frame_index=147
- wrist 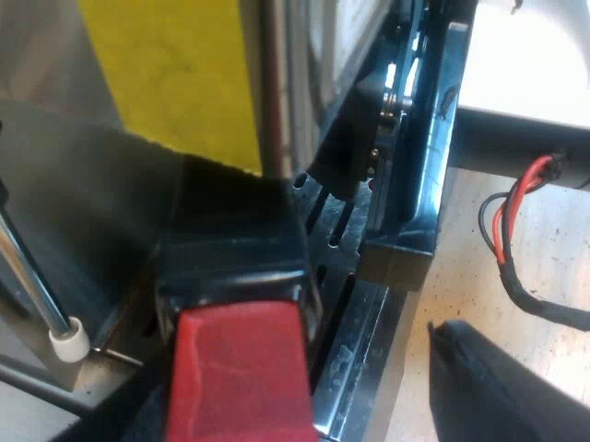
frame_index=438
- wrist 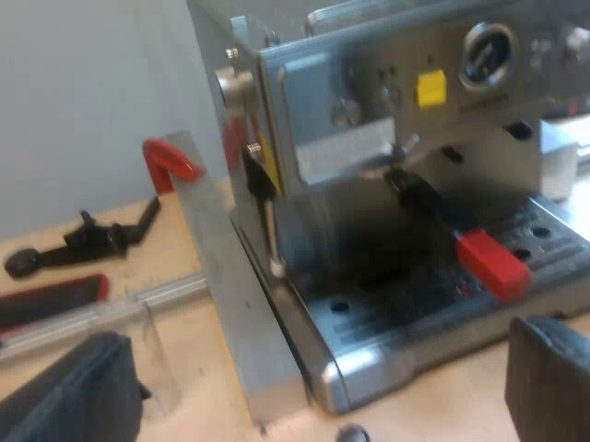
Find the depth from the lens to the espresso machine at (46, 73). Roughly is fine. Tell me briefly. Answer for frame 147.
About 9 cm.

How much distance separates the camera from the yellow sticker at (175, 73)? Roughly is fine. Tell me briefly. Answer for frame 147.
Around 8 cm.

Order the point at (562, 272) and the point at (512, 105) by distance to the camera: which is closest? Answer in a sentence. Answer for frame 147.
The point at (512, 105) is the nearer one.

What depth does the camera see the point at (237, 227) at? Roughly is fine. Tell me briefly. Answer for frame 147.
Depth: 10 cm.

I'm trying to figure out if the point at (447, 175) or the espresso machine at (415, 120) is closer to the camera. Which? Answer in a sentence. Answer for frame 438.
It's the espresso machine at (415, 120).

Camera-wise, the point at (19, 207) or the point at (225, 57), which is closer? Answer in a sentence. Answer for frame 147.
The point at (225, 57) is in front.

